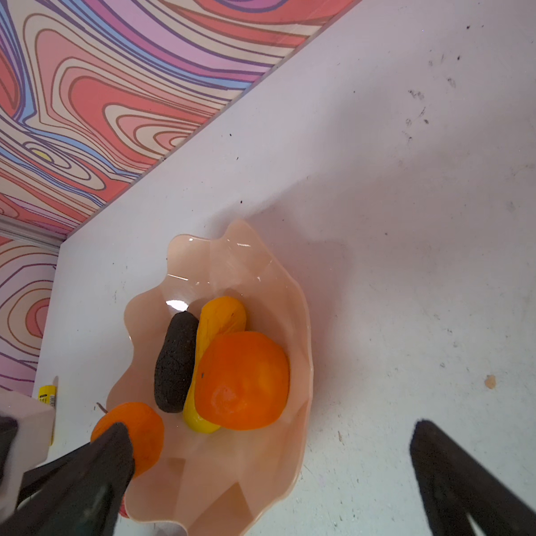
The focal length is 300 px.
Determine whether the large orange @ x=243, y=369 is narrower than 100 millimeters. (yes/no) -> yes
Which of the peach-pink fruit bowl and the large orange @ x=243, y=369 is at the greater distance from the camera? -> My answer is the peach-pink fruit bowl.
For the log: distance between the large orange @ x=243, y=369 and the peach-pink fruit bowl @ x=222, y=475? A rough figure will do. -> Roughly 109 millimeters in a straight line.
